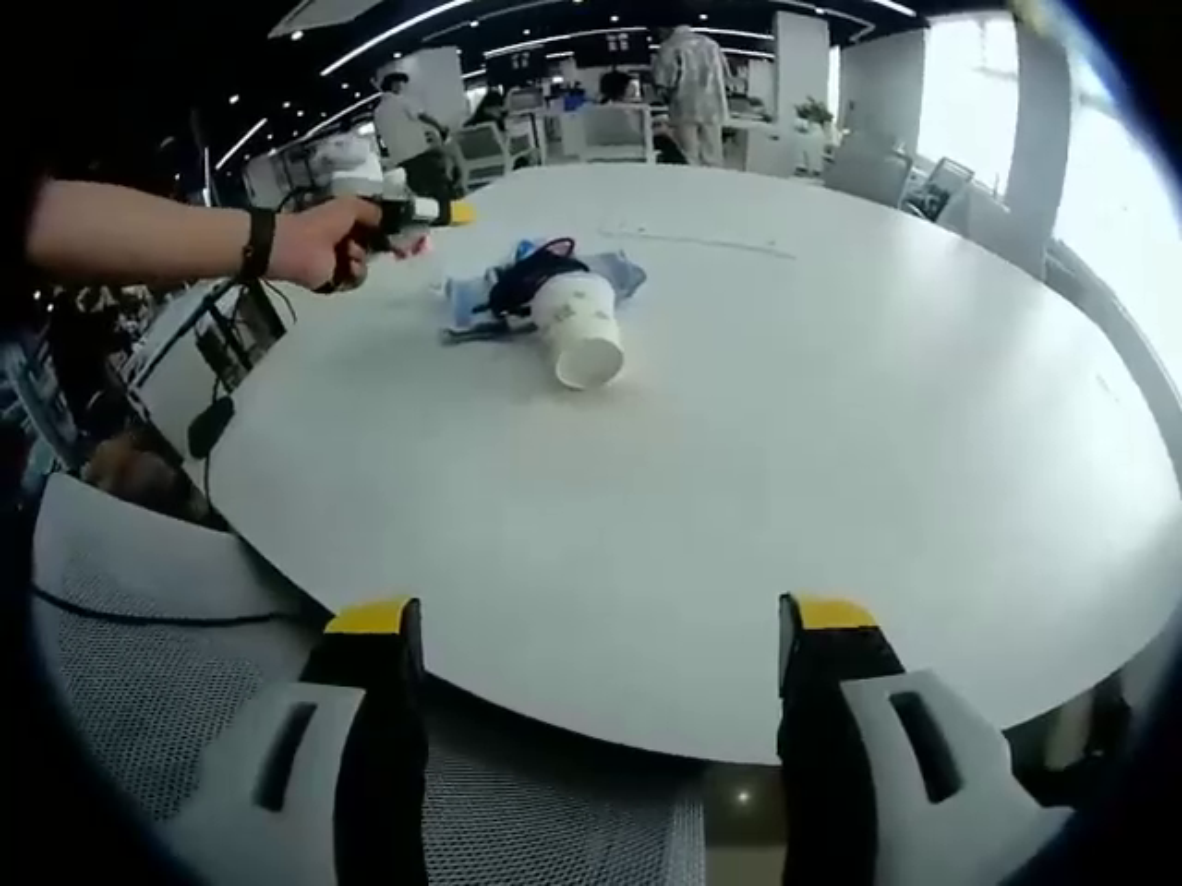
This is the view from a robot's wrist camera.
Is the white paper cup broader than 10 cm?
Nope.

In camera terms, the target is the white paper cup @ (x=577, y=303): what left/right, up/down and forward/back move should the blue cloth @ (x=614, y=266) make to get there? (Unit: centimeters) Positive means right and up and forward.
[-3.4, -8.7, -11.7]

